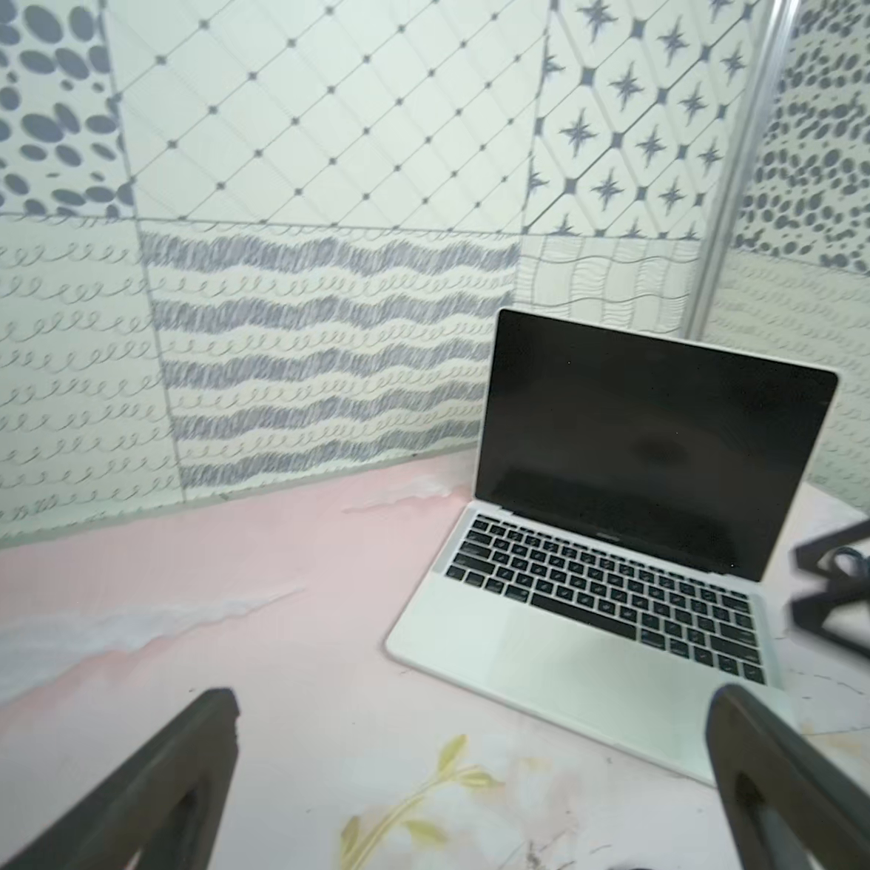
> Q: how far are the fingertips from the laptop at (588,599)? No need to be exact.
roughly 391 mm
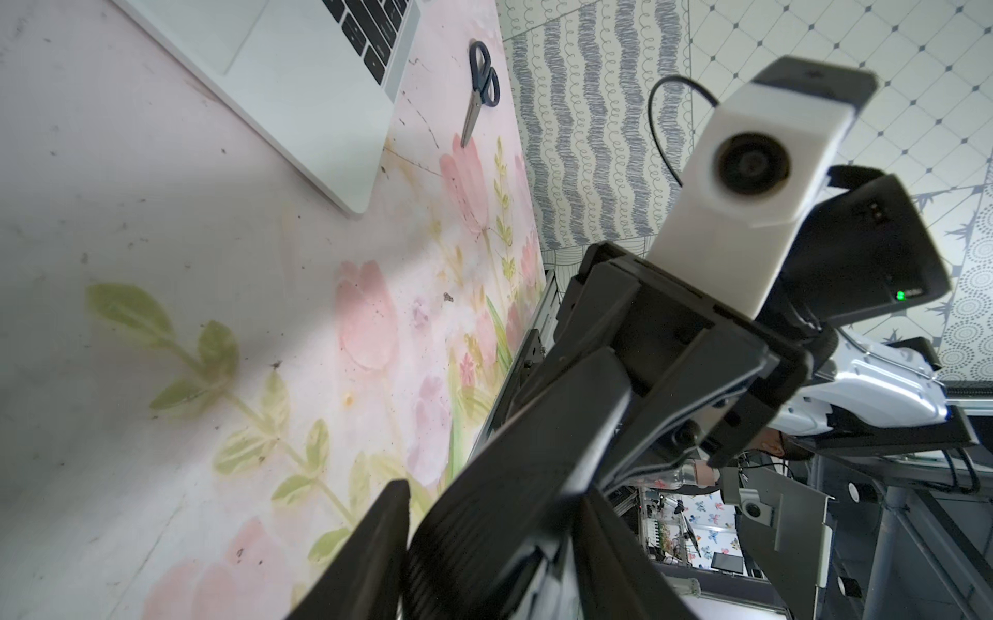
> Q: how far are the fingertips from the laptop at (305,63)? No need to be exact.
roughly 213 mm
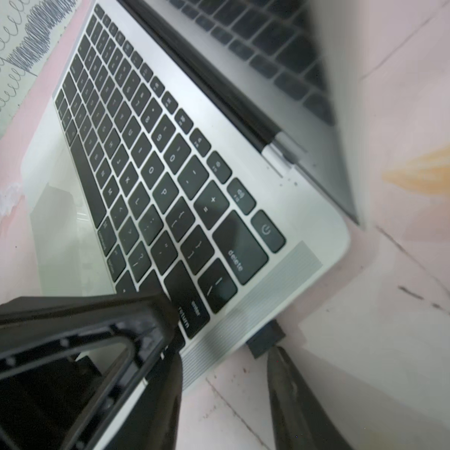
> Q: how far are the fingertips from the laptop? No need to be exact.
roughly 84 mm
